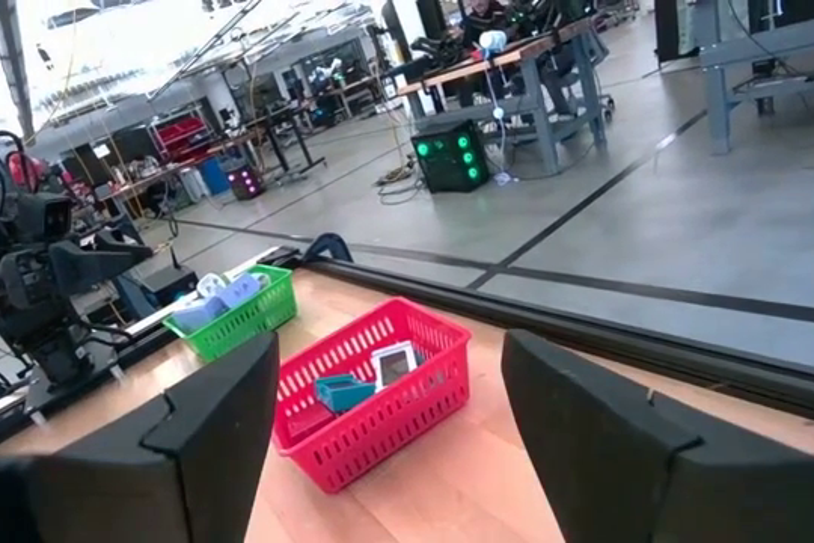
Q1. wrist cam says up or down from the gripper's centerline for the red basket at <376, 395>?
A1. Down.

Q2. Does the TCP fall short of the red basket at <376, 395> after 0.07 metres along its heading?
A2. Yes.

